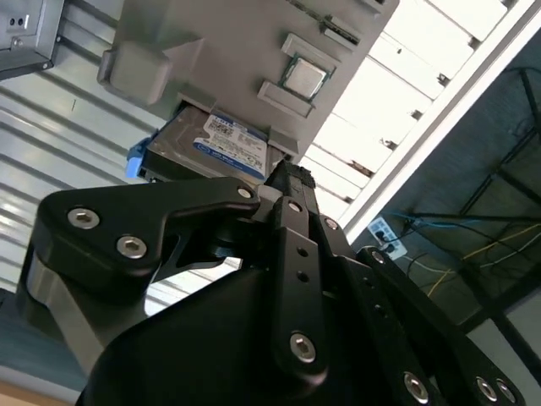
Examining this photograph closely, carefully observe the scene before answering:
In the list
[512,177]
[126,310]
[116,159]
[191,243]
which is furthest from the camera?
[512,177]

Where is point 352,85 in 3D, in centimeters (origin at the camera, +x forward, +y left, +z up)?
(33.6, -8.4, 11.5)

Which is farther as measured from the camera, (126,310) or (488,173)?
(488,173)

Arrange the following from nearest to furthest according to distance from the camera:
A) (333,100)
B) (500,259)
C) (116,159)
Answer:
(333,100)
(116,159)
(500,259)

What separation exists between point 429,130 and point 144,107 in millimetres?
302

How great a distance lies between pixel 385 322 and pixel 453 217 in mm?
1294

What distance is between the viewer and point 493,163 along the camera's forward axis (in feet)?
4.083

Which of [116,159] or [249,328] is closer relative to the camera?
[249,328]

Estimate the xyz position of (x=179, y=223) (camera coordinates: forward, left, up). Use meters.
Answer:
(0.094, 0.025, -0.007)

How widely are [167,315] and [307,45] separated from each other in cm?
29.2

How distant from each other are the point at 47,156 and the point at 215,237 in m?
0.364

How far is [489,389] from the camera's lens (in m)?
0.081

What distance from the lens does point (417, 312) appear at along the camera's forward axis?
0.335 feet

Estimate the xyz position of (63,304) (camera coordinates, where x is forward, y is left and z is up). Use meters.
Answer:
(0.072, 0.045, -0.023)

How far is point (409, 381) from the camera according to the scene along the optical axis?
69 mm

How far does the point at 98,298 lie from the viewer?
0.236 feet

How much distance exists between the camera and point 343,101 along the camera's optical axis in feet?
1.127

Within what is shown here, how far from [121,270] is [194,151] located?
0.571ft

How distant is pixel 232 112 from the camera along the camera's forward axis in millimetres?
342

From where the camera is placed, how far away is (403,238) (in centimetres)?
138.2

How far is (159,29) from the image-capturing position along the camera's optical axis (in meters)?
0.309

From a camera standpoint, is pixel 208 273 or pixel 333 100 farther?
pixel 208 273

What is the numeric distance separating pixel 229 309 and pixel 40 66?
347mm
